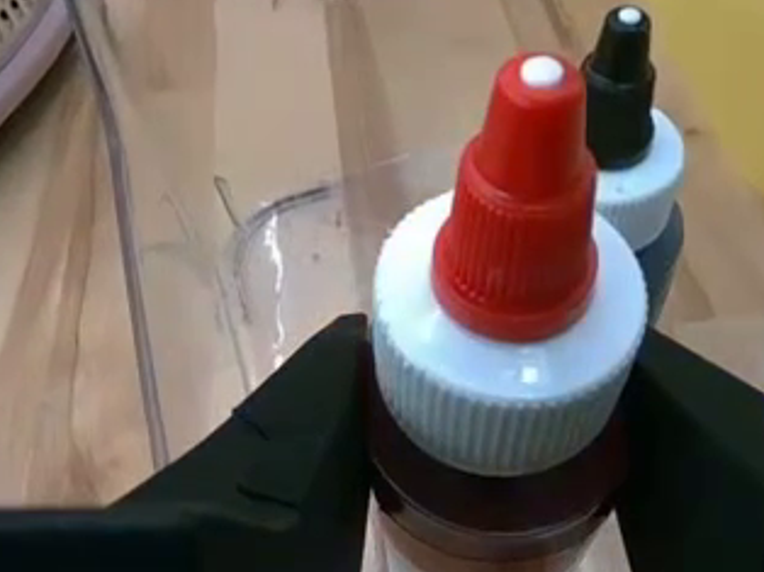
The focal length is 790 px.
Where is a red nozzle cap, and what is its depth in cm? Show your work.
Pixel: (517, 244)
Opposite edges: (514, 59), (514, 339)
Span in pixels = 339 − 59 = 280 px
Actual span ≈ 2.5 cm
Depth = focal length × actual span / span in pixels = 790 × 2.5 / 280 = 7.1 cm
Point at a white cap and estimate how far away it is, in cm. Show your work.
Pixel: (500, 405)
Opposite edges: (373, 321), (630, 359)
Span in pixels = √((630 − 373)² + (359 − 321)²) = 260 px
Actual span ≈ 2.5 cm
Depth = focal length × actual span / span in pixels = 790 × 2.5 / 260 = 7.6 cm
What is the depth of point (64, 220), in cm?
25.2
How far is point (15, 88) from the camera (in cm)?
26.5
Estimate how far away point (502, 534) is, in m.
0.080
